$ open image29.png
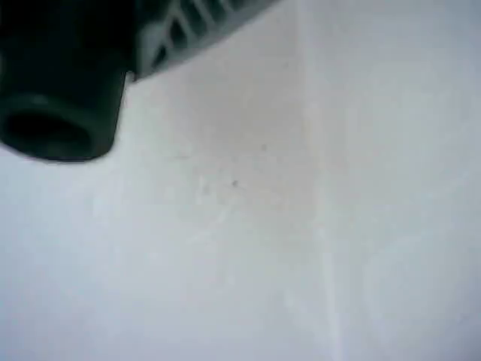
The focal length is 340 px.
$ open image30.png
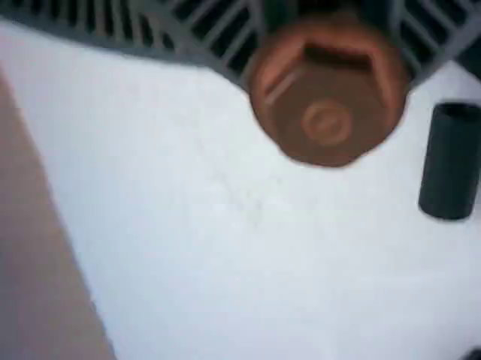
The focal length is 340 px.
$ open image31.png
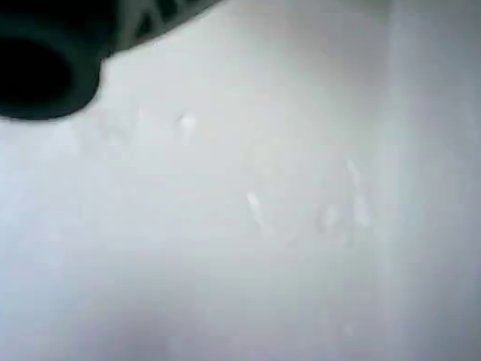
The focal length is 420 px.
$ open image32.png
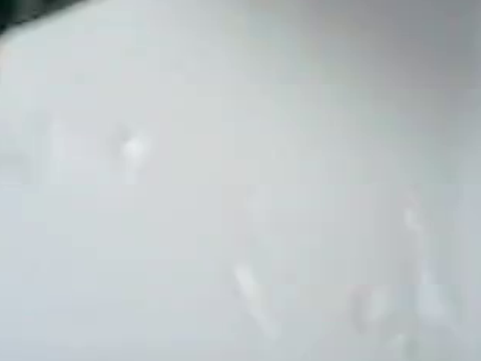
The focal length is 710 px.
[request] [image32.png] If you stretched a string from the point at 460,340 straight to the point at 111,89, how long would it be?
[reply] The distance is about 13.6 cm.
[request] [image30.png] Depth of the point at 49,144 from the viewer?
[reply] Close to 19.5 cm.
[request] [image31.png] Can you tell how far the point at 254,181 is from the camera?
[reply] Roughly 21.9 cm from the viewpoint.
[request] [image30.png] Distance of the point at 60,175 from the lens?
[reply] 19.5 cm from the camera.
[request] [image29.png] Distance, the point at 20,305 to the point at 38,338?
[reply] Around 3.0 cm, point to point.
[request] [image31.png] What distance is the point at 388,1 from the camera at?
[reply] Depth: 19.6 cm.
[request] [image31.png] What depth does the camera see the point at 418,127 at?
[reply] Somewhere near 21.6 cm.
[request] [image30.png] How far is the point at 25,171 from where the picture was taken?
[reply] Estimated at 18.8 cm.
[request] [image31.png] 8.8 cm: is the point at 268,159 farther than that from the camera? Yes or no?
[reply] Yes
